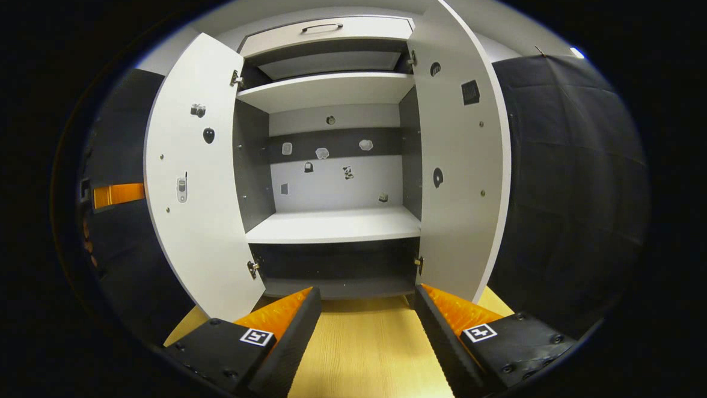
Input: What's the z-distance of the shelf at pixel (333, 226) from the camera?
Output: 0.524 meters
Input: What's the z-distance of the surface at (462, 269) from the camera?
Output: 0.244 meters
Input: What's the z-distance of the surface at (299, 241) from the camera?
Output: 0.442 meters
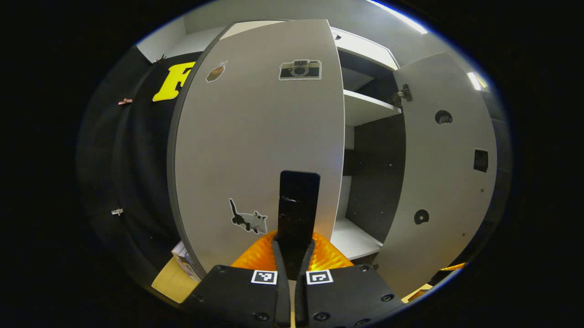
Input: What's the z-distance of the surface at (189, 240) from the camera?
Output: 0.137 meters
Input: What's the z-distance of the surface at (368, 185) from the camera?
Output: 0.441 meters
Input: What's the z-distance of the surface at (333, 199) from the camera?
Output: 0.141 meters
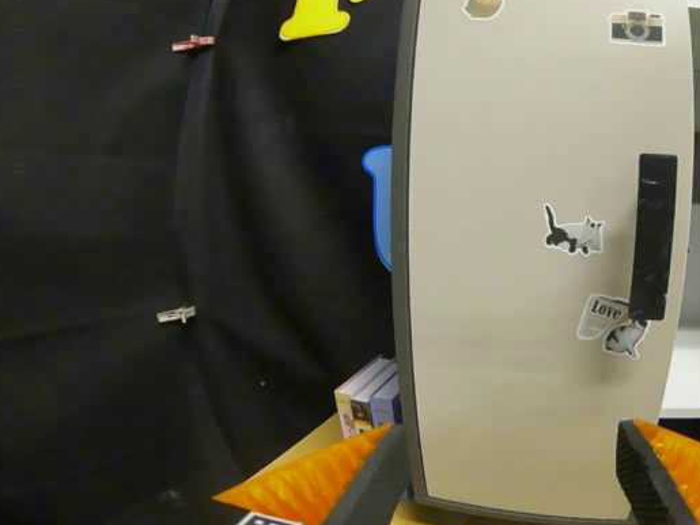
Input: What's the z-distance of the surface at (184, 352) from the camera?
Output: 1.048 meters
Input: What's the z-distance of the surface at (245, 303) from the camera?
Output: 1.057 meters
Input: What's the z-distance of the surface at (548, 259) from the camera?
Output: 0.344 meters
